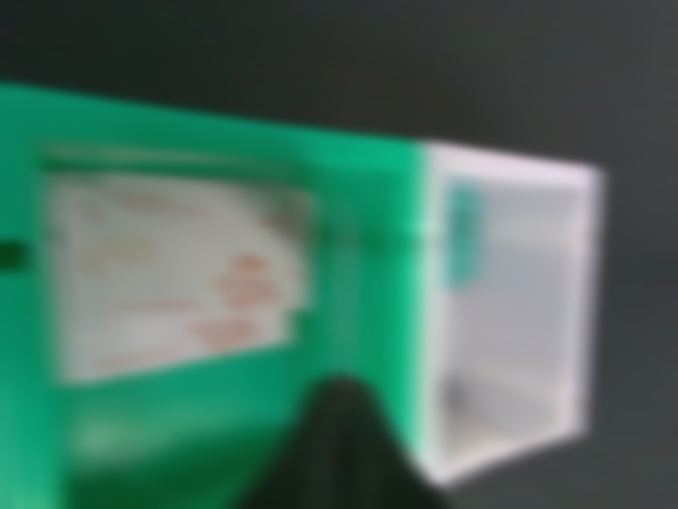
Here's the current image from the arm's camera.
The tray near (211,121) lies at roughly 4 inches from the camera.
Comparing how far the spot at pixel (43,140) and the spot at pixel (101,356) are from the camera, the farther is the spot at pixel (101,356).
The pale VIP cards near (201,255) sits 6 inches from the camera.
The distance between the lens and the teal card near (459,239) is 10 inches.
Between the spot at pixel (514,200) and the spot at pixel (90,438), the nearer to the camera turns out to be the spot at pixel (90,438).
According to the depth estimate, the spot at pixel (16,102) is 3 inches from the camera.
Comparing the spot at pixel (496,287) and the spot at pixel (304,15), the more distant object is the spot at pixel (496,287).
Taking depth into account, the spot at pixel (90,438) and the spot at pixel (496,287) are 9 inches apart.
